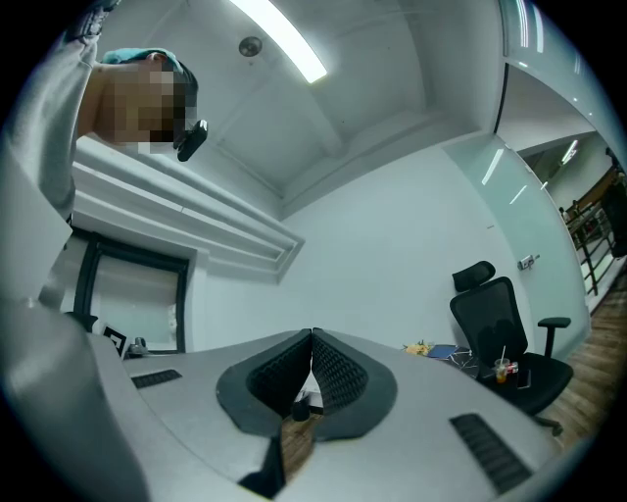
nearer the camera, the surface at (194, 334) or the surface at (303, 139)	The surface at (194, 334).
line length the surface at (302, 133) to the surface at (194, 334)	2.6 meters.
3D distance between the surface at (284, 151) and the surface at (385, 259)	2.0 meters.
